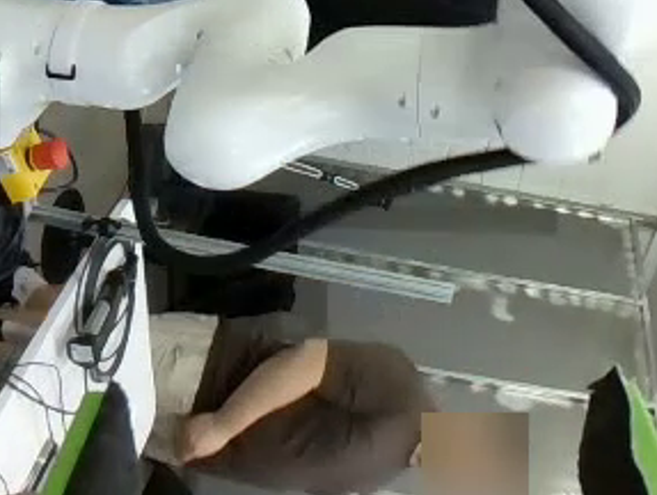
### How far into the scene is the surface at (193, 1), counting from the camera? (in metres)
It's 0.838 metres away.

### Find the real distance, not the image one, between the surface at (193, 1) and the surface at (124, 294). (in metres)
About 0.546 metres apart.

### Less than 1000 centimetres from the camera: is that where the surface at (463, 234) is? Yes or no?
Yes.

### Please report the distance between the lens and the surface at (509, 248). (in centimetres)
Roughly 391.3 centimetres from the viewpoint.

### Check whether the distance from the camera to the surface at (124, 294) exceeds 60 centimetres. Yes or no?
Yes.

